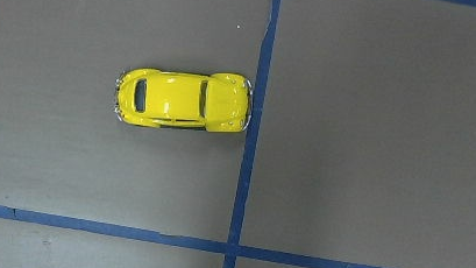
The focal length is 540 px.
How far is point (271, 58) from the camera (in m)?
0.455
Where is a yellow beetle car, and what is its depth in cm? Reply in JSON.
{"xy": [154, 99], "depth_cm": 42.4}
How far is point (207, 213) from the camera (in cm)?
46.6
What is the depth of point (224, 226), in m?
0.467
